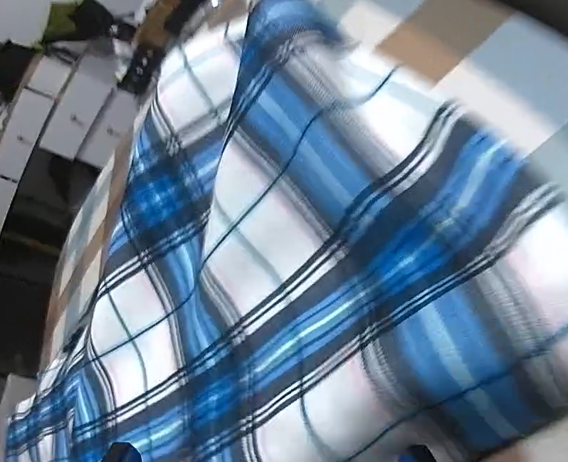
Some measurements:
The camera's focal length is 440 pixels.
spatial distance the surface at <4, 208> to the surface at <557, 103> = 72.8 inches
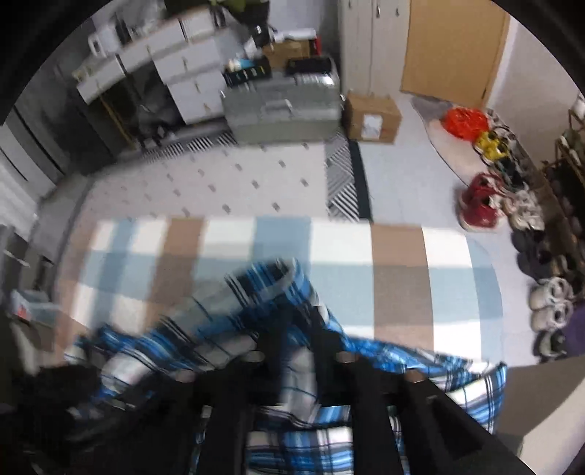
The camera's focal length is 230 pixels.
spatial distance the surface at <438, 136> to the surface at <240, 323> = 49.8 inches
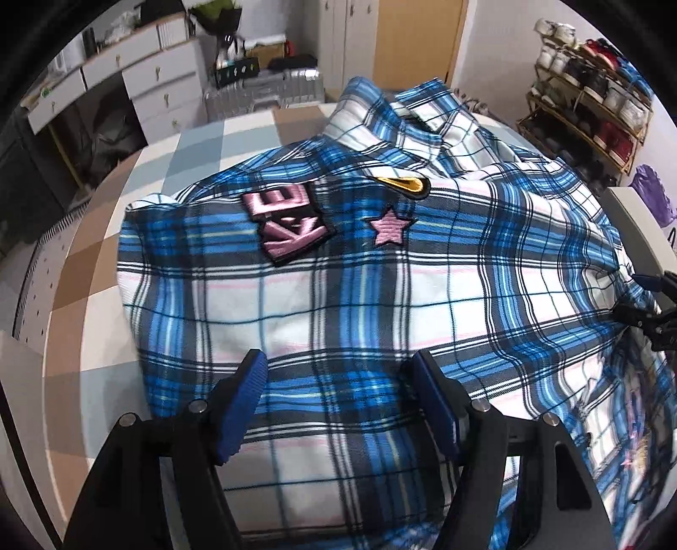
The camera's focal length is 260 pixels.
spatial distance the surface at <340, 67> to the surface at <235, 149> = 47.1 inches
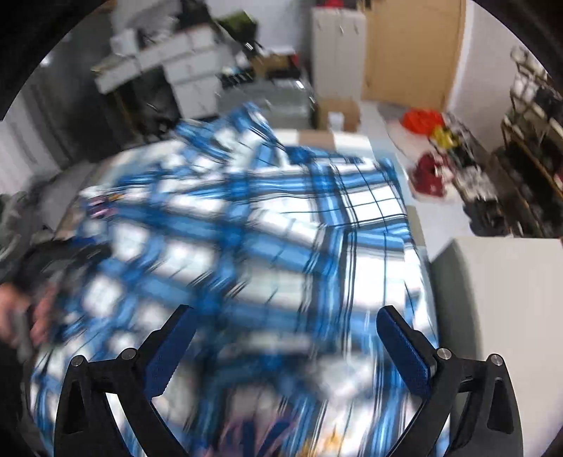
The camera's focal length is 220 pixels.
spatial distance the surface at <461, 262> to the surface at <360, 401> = 5.7 inches
